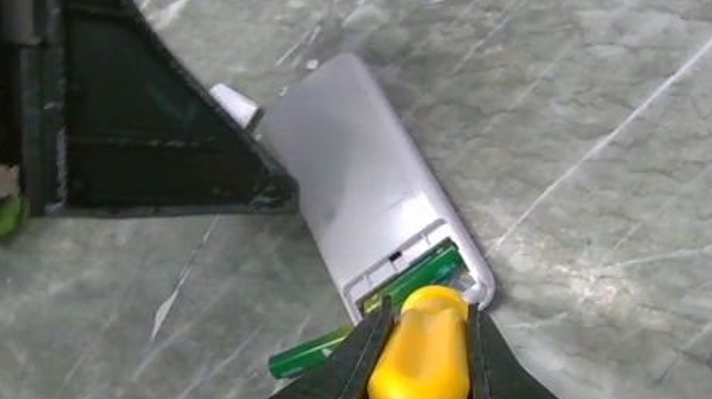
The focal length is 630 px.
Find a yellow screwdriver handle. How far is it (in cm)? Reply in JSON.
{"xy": [417, 390], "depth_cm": 10.0}
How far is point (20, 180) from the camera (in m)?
0.183
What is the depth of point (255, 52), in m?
0.327
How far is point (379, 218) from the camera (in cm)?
24.6
